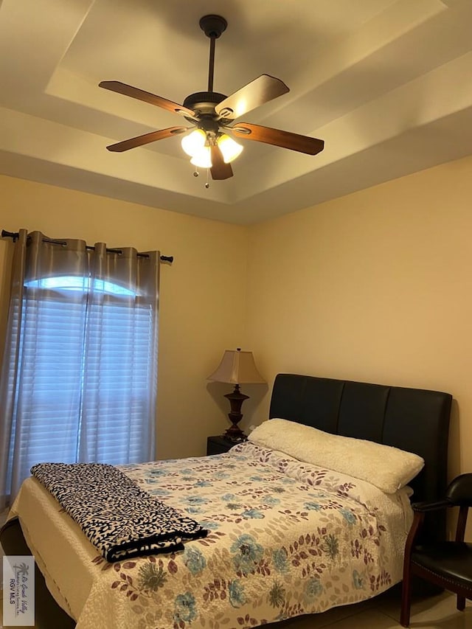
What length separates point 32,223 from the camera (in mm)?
3574

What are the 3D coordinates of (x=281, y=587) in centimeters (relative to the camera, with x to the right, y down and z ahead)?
(19, 117, 202)

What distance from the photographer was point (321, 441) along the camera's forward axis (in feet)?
9.80

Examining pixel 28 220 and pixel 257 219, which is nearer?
pixel 28 220

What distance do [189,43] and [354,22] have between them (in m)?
0.84

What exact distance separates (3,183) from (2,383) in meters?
1.46

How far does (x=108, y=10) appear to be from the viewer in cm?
226

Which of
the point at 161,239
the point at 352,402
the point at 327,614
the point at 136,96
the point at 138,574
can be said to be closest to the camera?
the point at 138,574

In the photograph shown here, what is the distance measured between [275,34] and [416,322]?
1.89 m

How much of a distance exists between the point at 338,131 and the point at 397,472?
6.83 feet

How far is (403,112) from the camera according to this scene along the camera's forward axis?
2615mm

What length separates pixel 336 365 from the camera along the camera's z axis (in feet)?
11.9

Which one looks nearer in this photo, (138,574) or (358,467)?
(138,574)

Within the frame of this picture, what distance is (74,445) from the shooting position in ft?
11.7

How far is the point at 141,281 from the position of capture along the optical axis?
13.0 feet

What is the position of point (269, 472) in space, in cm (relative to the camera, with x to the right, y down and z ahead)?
(21, 99, 296)

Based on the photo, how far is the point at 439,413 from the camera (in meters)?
2.71

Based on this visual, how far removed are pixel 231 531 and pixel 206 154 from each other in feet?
5.94

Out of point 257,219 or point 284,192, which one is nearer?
point 284,192

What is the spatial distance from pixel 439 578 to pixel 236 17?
282cm

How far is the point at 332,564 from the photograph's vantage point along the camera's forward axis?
219cm

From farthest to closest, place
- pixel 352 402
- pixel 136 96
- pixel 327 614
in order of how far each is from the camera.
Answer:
pixel 352 402 → pixel 327 614 → pixel 136 96

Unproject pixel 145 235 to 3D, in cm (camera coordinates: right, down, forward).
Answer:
(-79, -69, 410)
